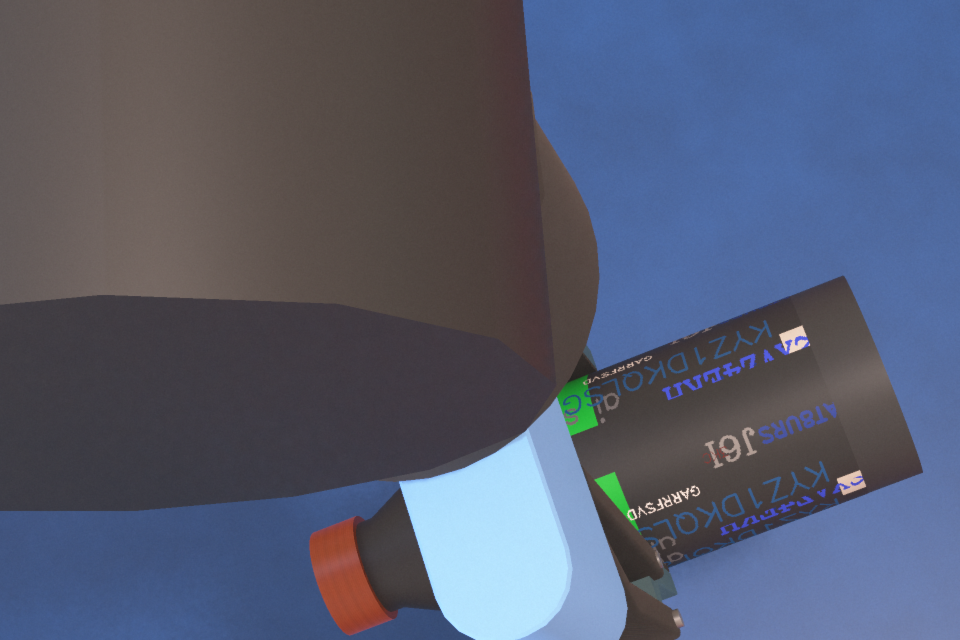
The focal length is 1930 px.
Can you tell me whether the surface at (562, 189) or the bottle at (686, 446) is closer to the camera? The surface at (562, 189)
In terms of depth, which comes first from the camera: the surface at (494, 449) or the surface at (235, 69)? The surface at (235, 69)
Distance of the surface at (562, 189) relative to the surface at (885, 450)? 20.1 cm
How far does the bottle at (686, 446) sit from the surface at (667, 48)? 30.8 cm
nearer the camera? the surface at (885, 450) or the surface at (575, 211) The surface at (575, 211)
Estimate the distance between the camera and the surface at (667, 48). 76.3 cm
